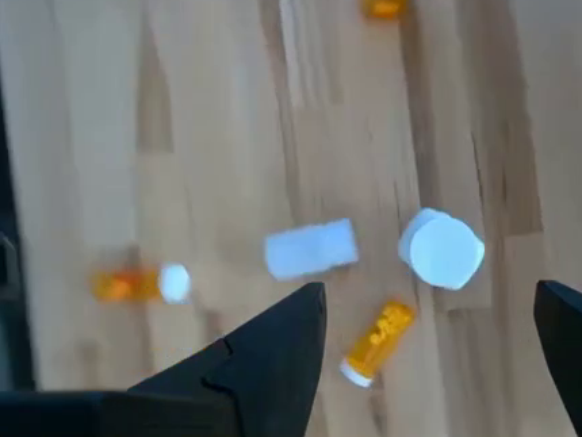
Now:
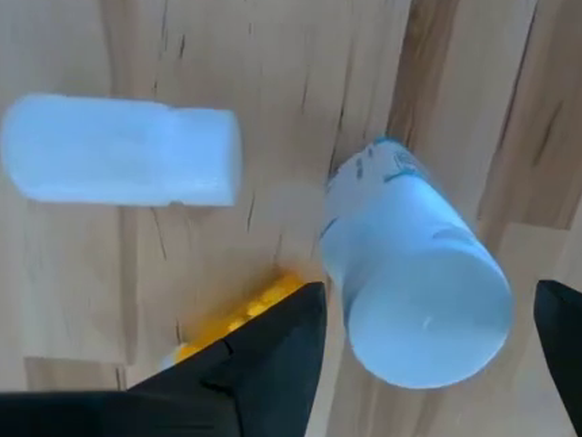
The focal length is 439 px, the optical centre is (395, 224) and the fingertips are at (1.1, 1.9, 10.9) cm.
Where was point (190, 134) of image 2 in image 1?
[332, 232]
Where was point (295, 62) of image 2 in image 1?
[371, 189]
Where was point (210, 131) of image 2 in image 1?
[339, 230]
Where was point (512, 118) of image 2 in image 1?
[483, 185]
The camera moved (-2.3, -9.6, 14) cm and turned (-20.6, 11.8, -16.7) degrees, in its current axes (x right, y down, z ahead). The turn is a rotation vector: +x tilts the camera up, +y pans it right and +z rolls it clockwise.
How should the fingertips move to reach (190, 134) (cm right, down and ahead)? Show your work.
In image 1: (332, 232)
Lens distortion: small
Corrected for the turn = (332, 232) rotated by (20.6, -11.8, 16.7) degrees = (253, 30)
Disparity in y = 30 - 134 = -104 px
Pixels from centre = 30 - 224 = -194 px
Depth = (focal length * move down - pixels from centre * move ahead) / disparity = (439 * (-9.6) - (-194) * 14) / (-104) = (-4214.4 - (-2716)) / (-104) = -1498.4 / (-104) = 14.4 cm
Right of the camera = (x - centre x) * depth / focal length = (190 - 395) * 14.4 / 439 = -6.7 cm
Down from the camera = (y - centre y) * depth / focal length = (134 - 224) * 14.4 / 439 = -3.0 cm
Offset = (right, down, depth) - fingertips = (-6.7, -3.0, 14.4) - (1.1, 1.9, 10.9) = (-7.8, -4.9, 3.5) cm
If I closed now, would that point be between the fingertips? no
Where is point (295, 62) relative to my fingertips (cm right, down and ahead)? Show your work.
In image 1: (371, 189)
Lens distortion: small
Corrected for the turn = (371, 189) rotated by (20.6, -11.8, 16.7) degrees = (309, -5)
Disparity in y = -5 - 62 = -67 px
Pixels from centre = -5 - 224 = -229 px
Depth = (focal length * move down - pixels from centre * move ahead) / disparity = (439 * (-9.6) - (-229) * 14) / (-67) = (-4214.4 - (-3206)) / (-67) = -1008.4 / (-67) = 15.1 cm
Right of the camera = (x - centre x) * depth / focal length = (295 - 395) * 15.1 / 439 = -3.4 cm
Down from the camera = (y - centre y) * depth / focal length = (62 - 224) * 15.1 / 439 = -5.6 cm
Offset = (right, down, depth) - fingertips = (-3.4, -5.6, 15.1) - (1.1, 1.9, 10.9) = (-4.5, -7.5, 4.2) cm
If I closed now, would that point be between the fingertips? no
